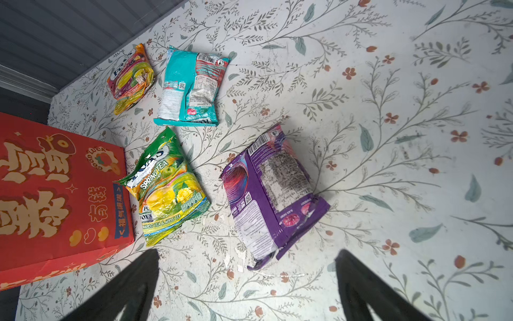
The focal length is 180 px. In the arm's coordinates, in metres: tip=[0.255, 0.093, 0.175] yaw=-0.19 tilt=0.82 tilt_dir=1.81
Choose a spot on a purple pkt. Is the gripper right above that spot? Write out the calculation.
Purple pkt: pixel (276, 209)
Where the gripper would land: (291, 234)
Offset right in the image ~ -0.015 m
Offset up in the image ~ 0.025 m
Image right, in the arm's axes = (cos(yaw), sin(yaw)) = (cos(-0.19), sin(-0.19)) = (0.982, -0.189)
Image up, in the arm's axes = (-sin(yaw), cos(yaw)) = (0.189, 0.982)
Move = offset right * image right + offset up * image up = -0.015 * (0.982, -0.189) + 0.025 * (0.189, 0.982) = (-0.010, 0.027) m
Goal = tip + move = (0.255, 0.093) + (-0.010, 0.027) = (0.245, 0.120) m
Length of the move = sqrt((-0.010)**2 + 0.027**2) = 0.029 m
Lined up (within 0.02 m)? 0.029 >= 0.02, so no
